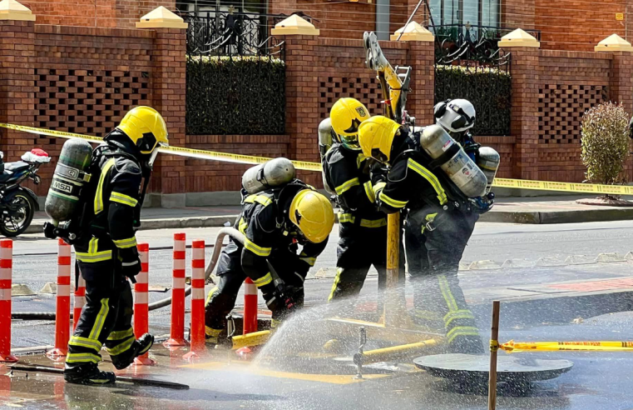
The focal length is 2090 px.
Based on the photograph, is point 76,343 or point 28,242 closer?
point 76,343

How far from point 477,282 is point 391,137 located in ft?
23.2

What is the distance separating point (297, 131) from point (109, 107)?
14.5ft

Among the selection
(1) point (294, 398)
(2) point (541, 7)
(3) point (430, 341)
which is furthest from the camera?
(2) point (541, 7)

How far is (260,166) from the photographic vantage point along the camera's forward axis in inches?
585

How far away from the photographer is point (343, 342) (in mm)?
14967

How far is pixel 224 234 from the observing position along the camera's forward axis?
51.0ft

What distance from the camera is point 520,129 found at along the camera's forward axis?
4372 centimetres

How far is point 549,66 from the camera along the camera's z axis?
146ft

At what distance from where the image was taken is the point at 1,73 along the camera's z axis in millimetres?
32495

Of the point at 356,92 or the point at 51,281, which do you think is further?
the point at 356,92

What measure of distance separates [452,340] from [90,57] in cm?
2101

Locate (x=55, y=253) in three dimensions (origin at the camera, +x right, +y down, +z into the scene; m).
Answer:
(-3.12, 0.58, 24.98)

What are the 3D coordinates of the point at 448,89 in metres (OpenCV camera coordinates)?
(2.67, -2.33, 42.17)

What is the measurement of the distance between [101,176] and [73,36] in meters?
21.2

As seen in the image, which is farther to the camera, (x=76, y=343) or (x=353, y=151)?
(x=353, y=151)

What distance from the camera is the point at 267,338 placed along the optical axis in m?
14.7

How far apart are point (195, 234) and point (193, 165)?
6107mm

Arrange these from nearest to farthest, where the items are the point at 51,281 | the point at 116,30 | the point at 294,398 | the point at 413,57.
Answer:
the point at 294,398 < the point at 51,281 < the point at 116,30 < the point at 413,57

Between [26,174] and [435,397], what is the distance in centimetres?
1668

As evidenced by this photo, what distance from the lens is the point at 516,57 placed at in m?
43.7

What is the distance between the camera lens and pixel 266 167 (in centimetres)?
1463

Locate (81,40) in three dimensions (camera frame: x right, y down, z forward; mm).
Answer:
(-3798, -2660, 33817)
